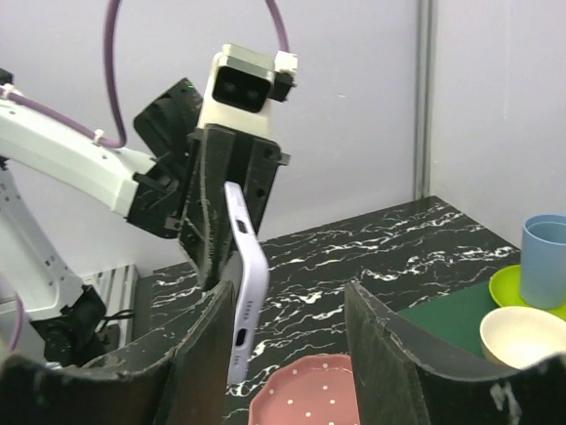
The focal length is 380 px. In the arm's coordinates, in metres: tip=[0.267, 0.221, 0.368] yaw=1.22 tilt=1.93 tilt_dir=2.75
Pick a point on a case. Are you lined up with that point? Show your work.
Case: at (245, 283)
Spot straight below the gripper: below the picture
Offset right in the picture ~ -0.021 m
Offset up in the picture ~ 0.021 m
Picture right, in the arm's axes = (cos(yaw), sin(yaw)) = (cos(1.22), sin(1.22)) = (0.344, 0.939)
Picture up, in the arm's axes = (-sin(yaw), cos(yaw)) = (-0.939, 0.344)
Move = offset right * picture right + offset up * picture up = -0.021 * (0.344, 0.939) + 0.021 * (-0.939, 0.344) = (-0.027, -0.012) m
New position = tip + move = (0.267, 0.221) + (-0.027, -0.012) = (0.240, 0.209) m
Length of the move = sqrt((-0.027)**2 + (-0.012)**2) = 0.030 m
Lined up (within 0.02 m)? 0.030 >= 0.02, so no
